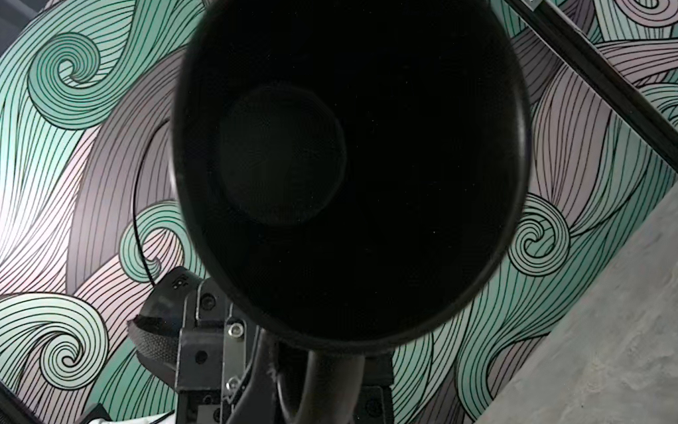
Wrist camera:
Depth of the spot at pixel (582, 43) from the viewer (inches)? 29.7 inches
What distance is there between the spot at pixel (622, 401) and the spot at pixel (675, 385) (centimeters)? 5.8 centimeters
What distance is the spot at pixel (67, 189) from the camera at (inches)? 27.9 inches
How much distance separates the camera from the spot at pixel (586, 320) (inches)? 27.2 inches
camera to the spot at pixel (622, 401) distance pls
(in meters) 0.547 meters
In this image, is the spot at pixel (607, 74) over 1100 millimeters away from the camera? no
